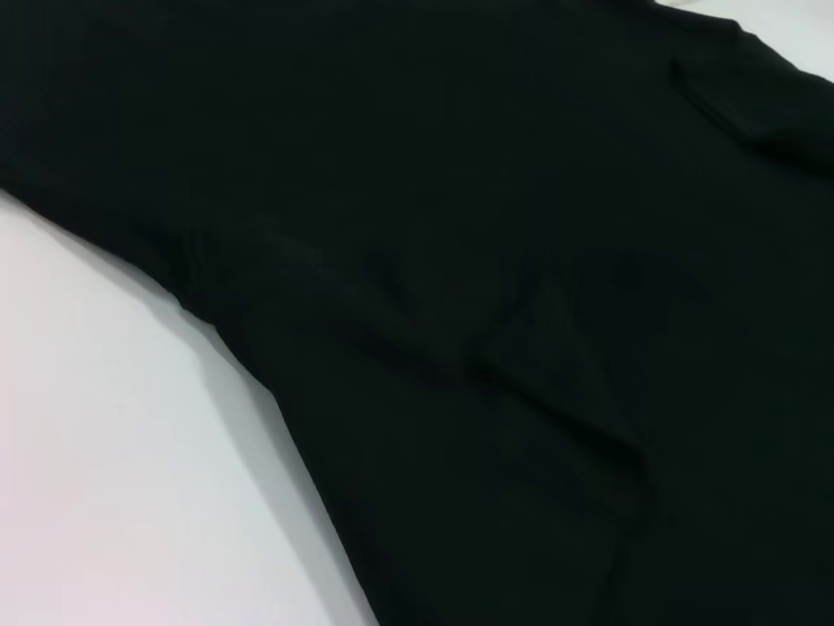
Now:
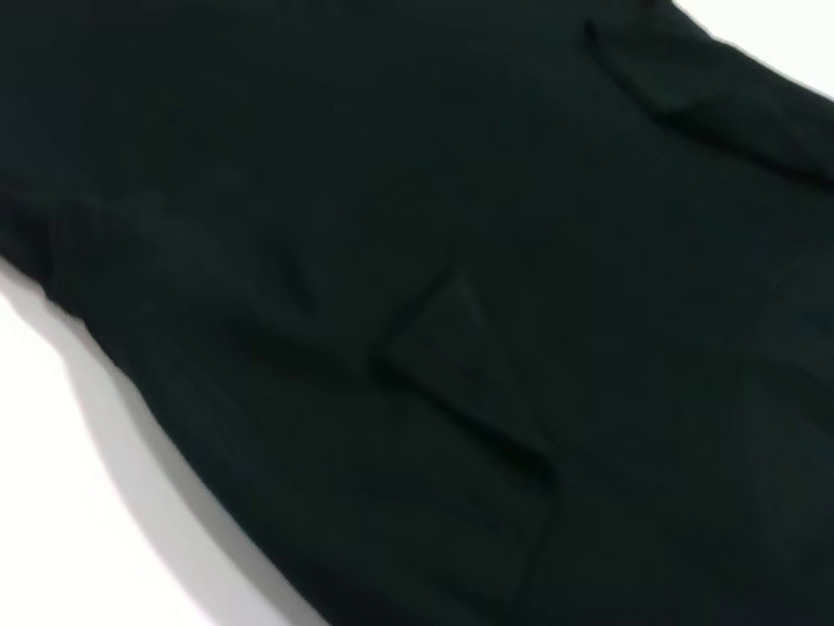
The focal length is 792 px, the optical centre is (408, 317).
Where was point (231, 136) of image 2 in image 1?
[337, 170]
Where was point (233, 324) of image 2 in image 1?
[343, 328]
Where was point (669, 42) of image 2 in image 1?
[754, 75]
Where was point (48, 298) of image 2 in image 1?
[183, 307]
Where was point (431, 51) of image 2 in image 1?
[520, 92]
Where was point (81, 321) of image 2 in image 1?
[213, 327]
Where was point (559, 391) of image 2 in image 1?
[651, 391]
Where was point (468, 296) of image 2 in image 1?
[559, 306]
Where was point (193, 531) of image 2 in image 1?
[311, 503]
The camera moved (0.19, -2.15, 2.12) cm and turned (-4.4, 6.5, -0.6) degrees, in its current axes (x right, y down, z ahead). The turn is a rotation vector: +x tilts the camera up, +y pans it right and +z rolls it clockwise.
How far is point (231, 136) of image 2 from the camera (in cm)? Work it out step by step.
Same point in image 1: (337, 170)
Lens distortion: small
With the camera's turn undone = (337, 170) rotated by (4.4, -6.5, 0.6) degrees = (245, 102)
Parallax in y = 102 - 136 = -34 px
Pixels from centre = 102 - 317 = -215 px
Depth = (focal length × move down - pixels from centre × move ahead) / parallax = (792 × (-2.15) - (-215) × 2.12) / (-34) = (-1702.8 - (-455.8)) / (-34) = -1247 / (-34) = 36.7 cm
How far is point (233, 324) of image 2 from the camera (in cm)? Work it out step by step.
Same point in image 1: (343, 328)
Lens distortion: small
With the camera's turn undone = (343, 328) rotated by (4.4, -6.5, 0.6) degrees = (251, 266)
Parallax in y = 266 - 324 = -58 px
Pixels from centre = 266 - 317 = -51 px
Depth = (focal length × move down - pixels from centre × move ahead) / parallax = (792 × (-2.15) - (-51) × 2.12) / (-58) = (-1702.8 - (-108.12)) / (-58) = -1594.68 / (-58) = 27.5 cm
